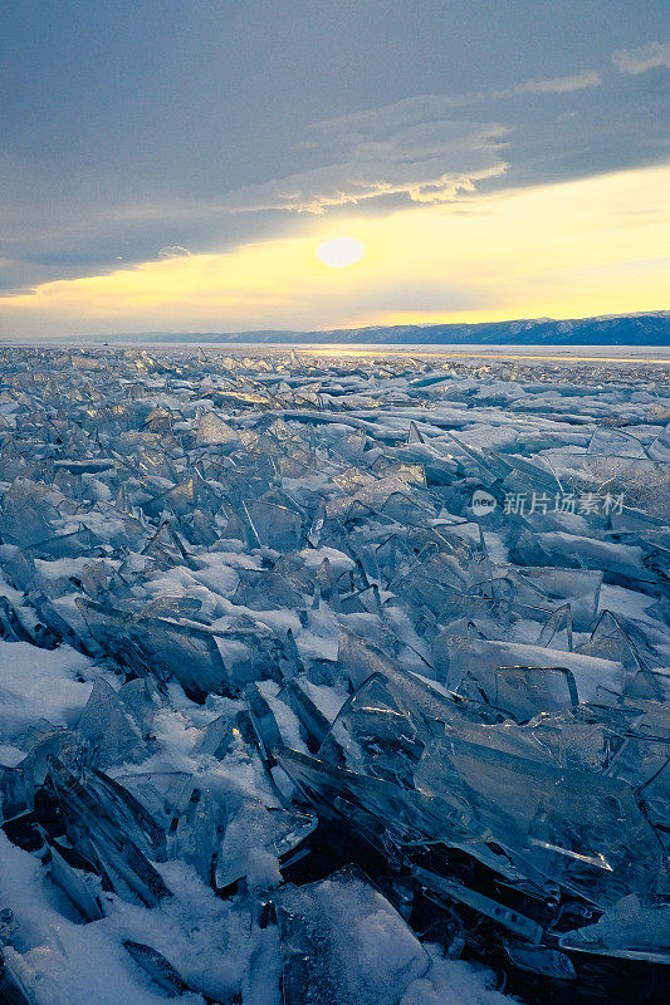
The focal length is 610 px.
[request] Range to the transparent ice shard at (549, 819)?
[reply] roughly 1.42 m
